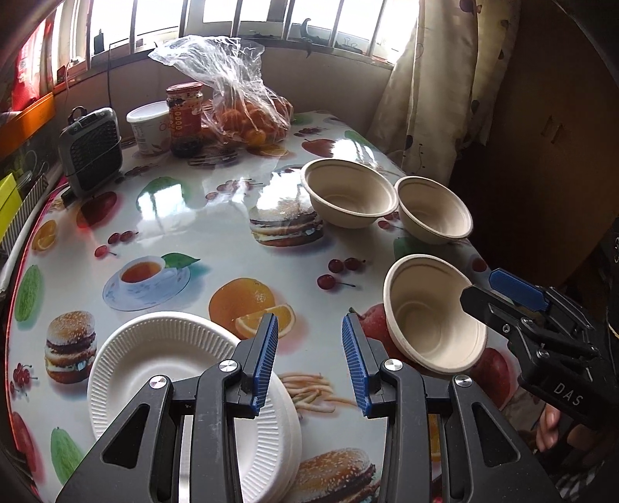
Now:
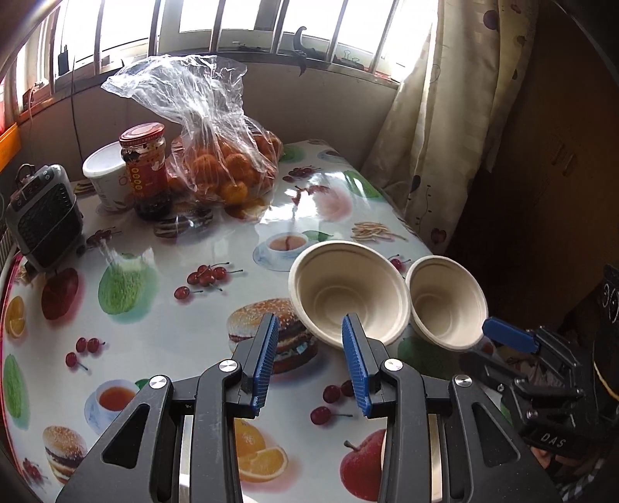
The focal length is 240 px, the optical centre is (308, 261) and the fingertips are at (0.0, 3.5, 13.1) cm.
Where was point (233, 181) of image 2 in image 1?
[255, 127]
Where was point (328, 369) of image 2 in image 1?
[333, 246]
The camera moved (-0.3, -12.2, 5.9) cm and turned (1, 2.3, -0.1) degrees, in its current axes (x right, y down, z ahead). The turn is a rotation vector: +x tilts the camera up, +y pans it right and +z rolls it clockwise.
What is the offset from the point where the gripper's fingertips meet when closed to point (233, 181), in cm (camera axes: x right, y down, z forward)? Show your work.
Match in image 1: (255, 127)
Lens distortion: too large to triangulate
Depth: about 31.9 cm
Right of the camera: about -10.8 cm
Down from the camera: about -11.5 cm
Offset = (right, down, depth) - fingertips = (-10.8, -11.5, 31.9) - (0.0, 3.5, 13.1) = (-10.8, -15.0, 18.8) cm
Between the fingers? no
